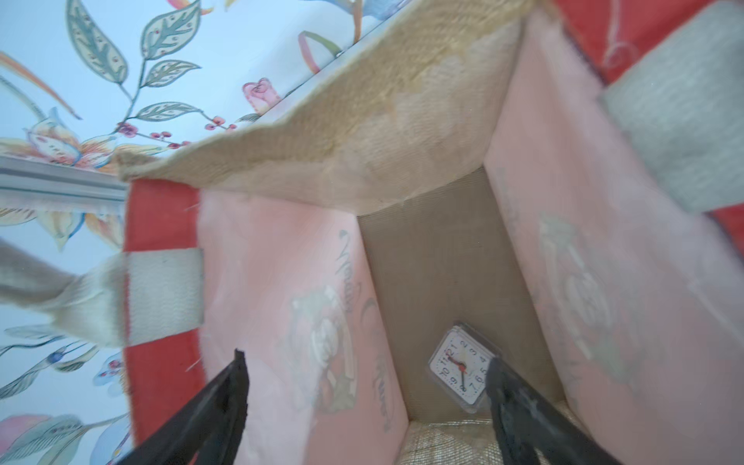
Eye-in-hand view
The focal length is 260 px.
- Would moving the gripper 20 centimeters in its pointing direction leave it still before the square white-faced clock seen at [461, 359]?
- nope
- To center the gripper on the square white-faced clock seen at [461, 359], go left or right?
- right
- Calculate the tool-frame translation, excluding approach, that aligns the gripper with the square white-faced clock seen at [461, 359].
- right: 9.4 centimeters, down: 14.4 centimeters
